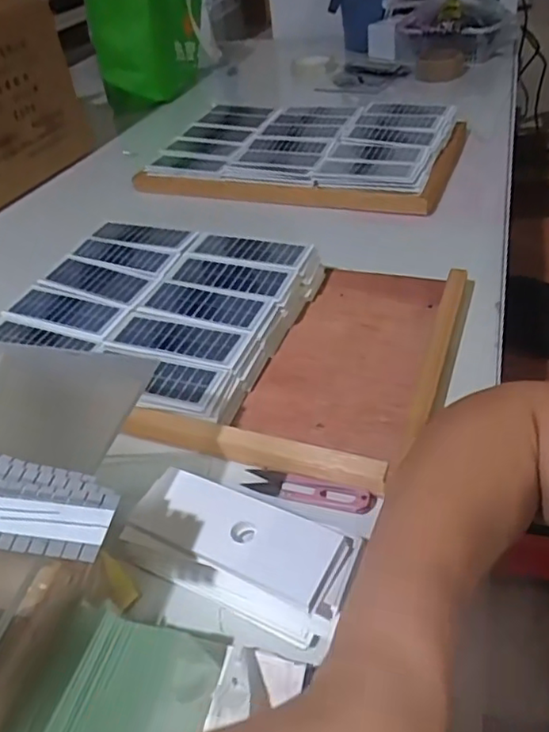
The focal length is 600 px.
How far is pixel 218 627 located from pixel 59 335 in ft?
1.139

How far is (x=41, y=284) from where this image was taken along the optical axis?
68.8 centimetres

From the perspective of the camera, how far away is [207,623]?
417 millimetres

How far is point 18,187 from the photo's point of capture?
1004 mm

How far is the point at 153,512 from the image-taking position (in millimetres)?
437

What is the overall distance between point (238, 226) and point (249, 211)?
0.149 feet

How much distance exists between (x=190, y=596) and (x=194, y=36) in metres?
1.259

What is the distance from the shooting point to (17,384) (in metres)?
0.506

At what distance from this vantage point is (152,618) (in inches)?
16.79

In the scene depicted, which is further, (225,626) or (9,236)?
(9,236)

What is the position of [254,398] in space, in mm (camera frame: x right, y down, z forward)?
(-18, 30, 558)

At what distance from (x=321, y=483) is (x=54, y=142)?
85.4cm

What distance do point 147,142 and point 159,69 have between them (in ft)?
0.844

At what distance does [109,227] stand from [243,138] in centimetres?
33.2

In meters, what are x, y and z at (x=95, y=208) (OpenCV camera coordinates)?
(-0.330, -0.291, 1.103)

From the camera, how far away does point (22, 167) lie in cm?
99.4

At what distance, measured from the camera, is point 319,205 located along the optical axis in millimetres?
837

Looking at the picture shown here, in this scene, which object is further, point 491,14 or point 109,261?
point 491,14

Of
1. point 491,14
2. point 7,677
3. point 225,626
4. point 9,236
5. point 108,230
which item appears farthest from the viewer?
point 491,14

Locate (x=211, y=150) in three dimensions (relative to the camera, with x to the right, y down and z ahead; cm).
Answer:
(-10.5, -35.7, 98.2)

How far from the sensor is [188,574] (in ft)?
1.407

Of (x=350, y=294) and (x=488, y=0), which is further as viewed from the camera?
(x=488, y=0)

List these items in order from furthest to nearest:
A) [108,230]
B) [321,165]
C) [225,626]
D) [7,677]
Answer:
[321,165] → [108,230] → [225,626] → [7,677]
